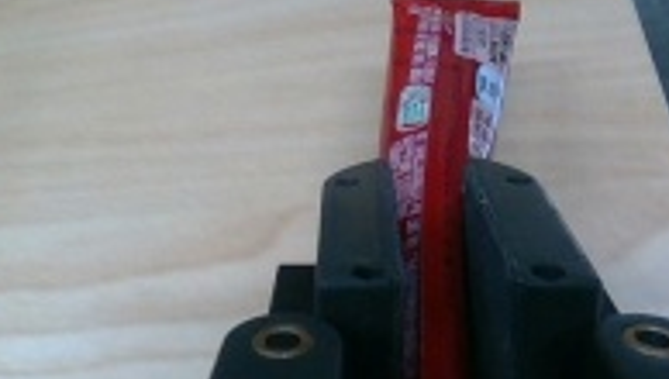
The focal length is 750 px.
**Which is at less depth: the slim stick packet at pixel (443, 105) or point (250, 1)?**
The slim stick packet at pixel (443, 105)

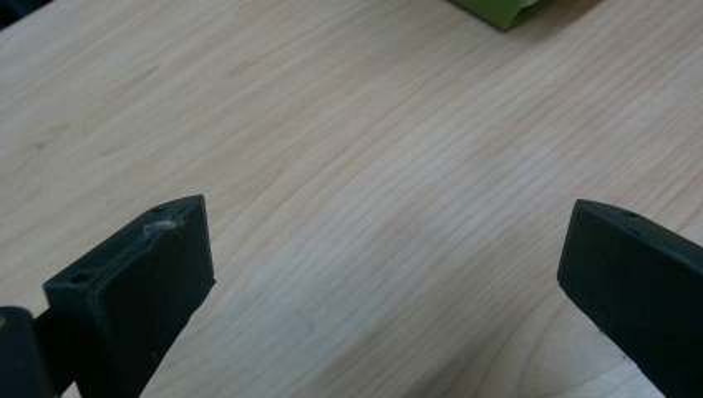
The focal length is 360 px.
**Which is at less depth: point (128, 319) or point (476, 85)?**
Point (128, 319)

